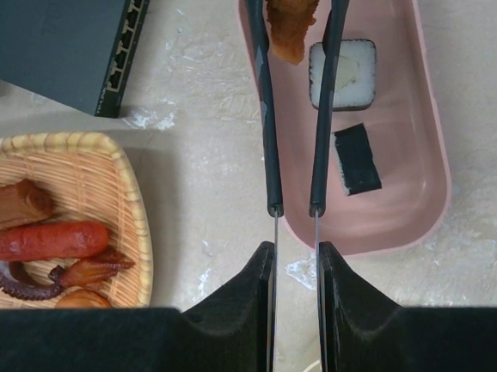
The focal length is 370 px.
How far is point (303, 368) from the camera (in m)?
0.285
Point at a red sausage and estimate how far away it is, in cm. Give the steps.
Location: (61, 240)
Endpoints: (48, 224), (50, 258)
Apparent size = sqrt((50 - 48)^2 + (258 - 224)^2) = 34 px
Actual size: about 2.4 cm
Distance = focal length * actual size / apparent size = 370 * 2.4 / 34 = 26.1 cm
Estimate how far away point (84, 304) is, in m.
0.277
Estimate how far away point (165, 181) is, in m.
0.282
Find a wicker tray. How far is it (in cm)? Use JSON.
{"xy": [74, 162], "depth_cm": 26.3}
